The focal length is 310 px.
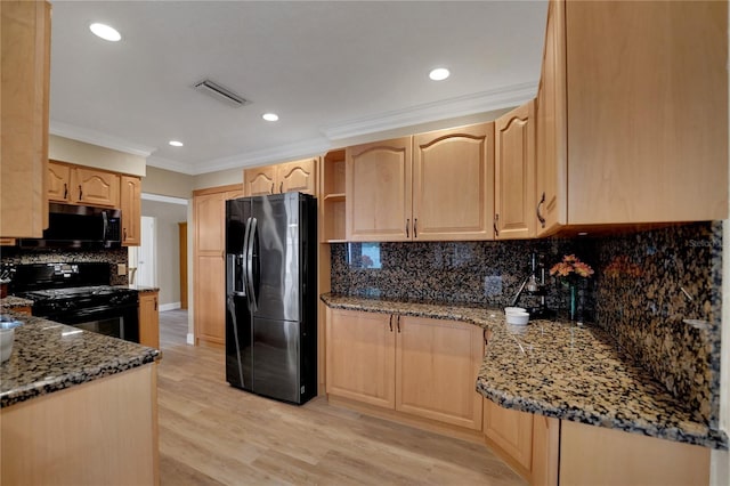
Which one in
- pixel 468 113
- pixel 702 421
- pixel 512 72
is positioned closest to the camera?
pixel 702 421

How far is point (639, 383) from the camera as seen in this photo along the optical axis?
1003mm

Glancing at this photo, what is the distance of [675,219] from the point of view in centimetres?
78

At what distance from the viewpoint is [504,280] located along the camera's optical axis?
2479mm

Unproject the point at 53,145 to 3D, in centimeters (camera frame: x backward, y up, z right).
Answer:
(-311, 97, -311)

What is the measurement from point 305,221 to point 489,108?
1.80 m

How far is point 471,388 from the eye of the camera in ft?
7.07

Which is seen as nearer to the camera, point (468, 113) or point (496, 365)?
point (496, 365)

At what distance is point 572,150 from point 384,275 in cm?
219

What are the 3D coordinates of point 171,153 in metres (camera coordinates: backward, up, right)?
(-4.03, 1.16, -2.50)

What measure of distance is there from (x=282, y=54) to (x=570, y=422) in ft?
7.51

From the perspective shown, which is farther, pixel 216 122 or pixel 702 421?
pixel 216 122

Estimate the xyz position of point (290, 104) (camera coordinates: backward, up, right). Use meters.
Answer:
(-2.66, 1.18, -0.64)

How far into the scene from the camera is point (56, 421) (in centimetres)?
102

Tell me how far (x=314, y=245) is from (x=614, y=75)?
7.83 feet

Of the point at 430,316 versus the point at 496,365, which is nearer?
the point at 496,365

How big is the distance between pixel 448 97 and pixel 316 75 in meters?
1.07

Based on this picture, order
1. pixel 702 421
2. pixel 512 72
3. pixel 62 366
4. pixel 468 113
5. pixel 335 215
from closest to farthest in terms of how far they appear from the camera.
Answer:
pixel 702 421 → pixel 62 366 → pixel 512 72 → pixel 468 113 → pixel 335 215

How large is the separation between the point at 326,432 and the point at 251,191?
2.44 meters

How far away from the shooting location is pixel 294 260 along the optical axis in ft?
8.91

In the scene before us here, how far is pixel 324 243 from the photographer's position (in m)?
2.96

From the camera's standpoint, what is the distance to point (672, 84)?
786 mm

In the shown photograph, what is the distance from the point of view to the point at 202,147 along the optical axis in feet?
12.5
